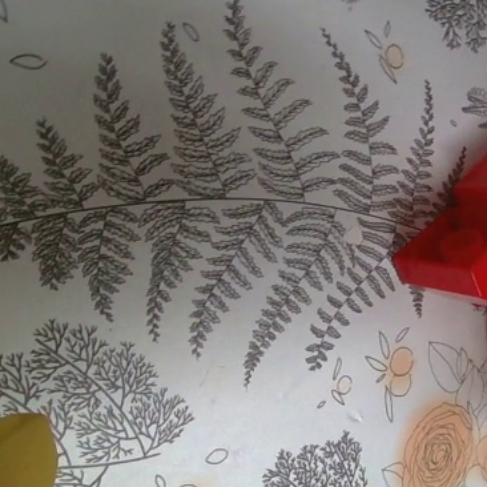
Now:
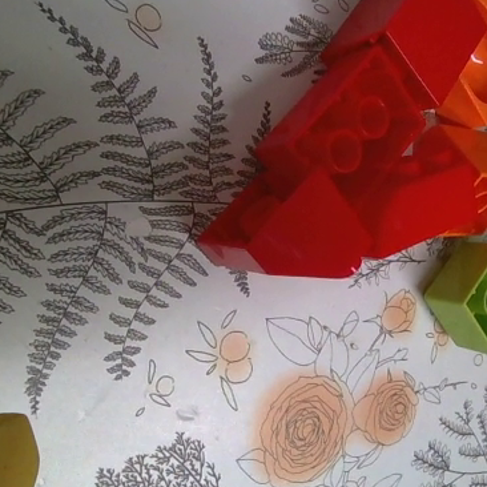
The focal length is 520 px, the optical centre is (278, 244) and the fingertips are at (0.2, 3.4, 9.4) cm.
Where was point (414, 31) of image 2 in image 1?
out of view
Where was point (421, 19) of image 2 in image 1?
out of view
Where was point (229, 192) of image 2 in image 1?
[423, 220]
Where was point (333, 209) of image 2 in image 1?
out of view
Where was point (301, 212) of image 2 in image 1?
out of view
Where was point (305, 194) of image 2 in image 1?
out of view
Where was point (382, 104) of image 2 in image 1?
out of view
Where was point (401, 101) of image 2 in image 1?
out of view
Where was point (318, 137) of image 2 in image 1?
out of view
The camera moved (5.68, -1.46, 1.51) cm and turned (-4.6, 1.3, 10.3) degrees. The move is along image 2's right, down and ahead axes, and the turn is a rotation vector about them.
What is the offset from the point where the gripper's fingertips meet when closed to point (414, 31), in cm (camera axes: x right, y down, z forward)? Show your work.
Same point in image 1: out of view, so can't triangulate
Estimated depth ≈ 15.6 cm
Right of the camera = (x − centre x) × depth ÷ focal length = (414 − 278) × 15.6 ÷ 520 = 4.1 cm
Down from the camera = (y − centre y) × depth ÷ focal length = (31 − 244) × 15.6 ÷ 520 = -6.4 cm
Offset = (right, down, depth) − fingertips = (4.1, -6.4, 15.6) − (0.2, 3.4, 9.4) = (3.9, -9.8, 6.2) cm
Would the fingertips close on that exact spot? no
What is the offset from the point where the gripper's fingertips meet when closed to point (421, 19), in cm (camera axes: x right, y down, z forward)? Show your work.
Same point in image 1: out of view, so can't triangulate
Estimated depth ≈ 15.7 cm
Right of the camera = (x − centre x) × depth ÷ focal length = (421 − 278) × 15.7 ÷ 520 = 4.3 cm
Down from the camera = (y − centre y) × depth ÷ focal length = (19 − 244) × 15.7 ÷ 520 = -6.8 cm
Offset = (right, down, depth) − fingertips = (4.3, -6.8, 15.7) − (0.2, 3.4, 9.4) = (4.1, -10.2, 6.3) cm
Would the fingertips close on that exact spot? no
